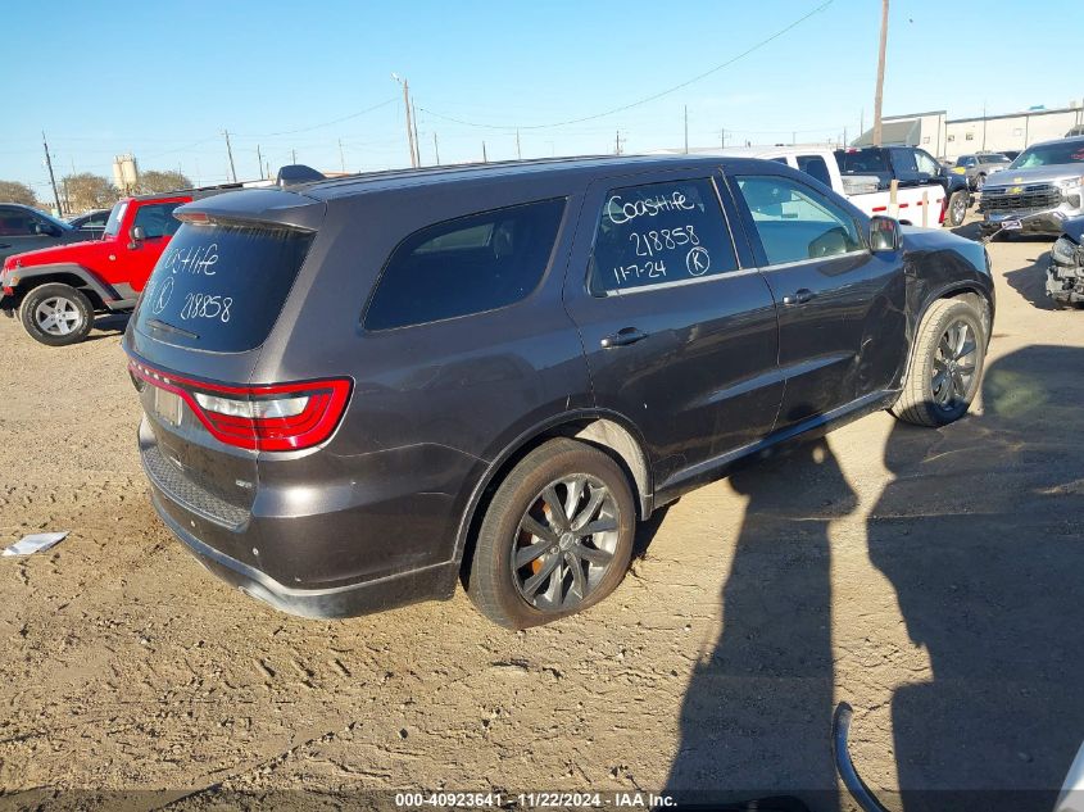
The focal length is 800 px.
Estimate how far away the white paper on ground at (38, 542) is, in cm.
431.2
